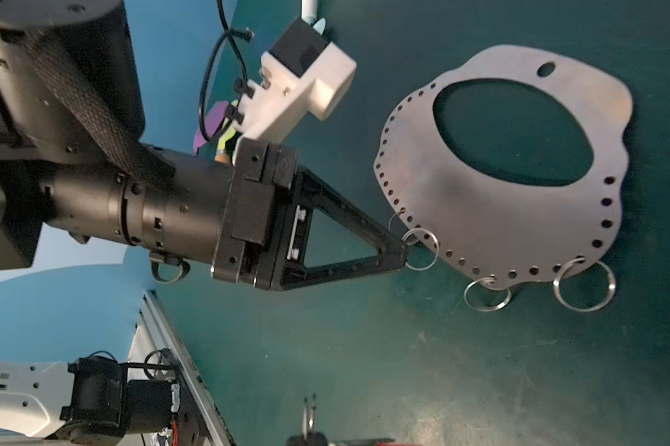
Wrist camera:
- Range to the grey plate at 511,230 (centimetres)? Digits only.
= 20
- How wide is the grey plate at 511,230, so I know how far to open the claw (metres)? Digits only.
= 0.15
